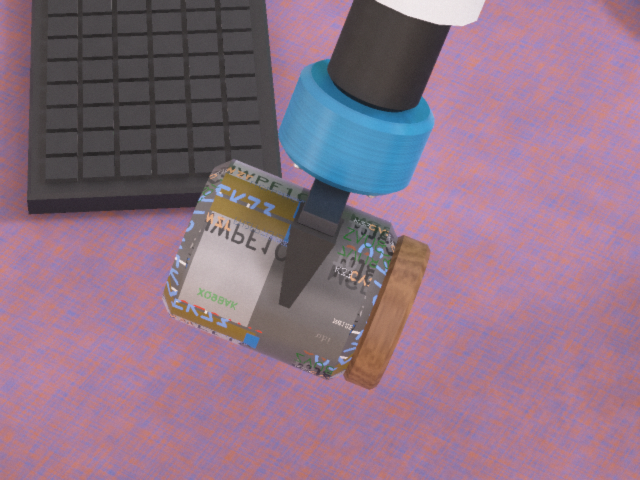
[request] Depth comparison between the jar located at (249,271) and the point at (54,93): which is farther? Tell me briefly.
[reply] The point at (54,93) is further.
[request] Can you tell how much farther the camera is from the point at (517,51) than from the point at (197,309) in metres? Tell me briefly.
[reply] I'd say 0.305 meters.
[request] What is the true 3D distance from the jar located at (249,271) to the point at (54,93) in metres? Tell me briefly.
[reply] 0.299 meters or so.
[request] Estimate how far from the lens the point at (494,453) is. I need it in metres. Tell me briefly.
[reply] Close to 1.024 meters.
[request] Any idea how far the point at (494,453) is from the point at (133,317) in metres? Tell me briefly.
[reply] About 0.191 meters apart.
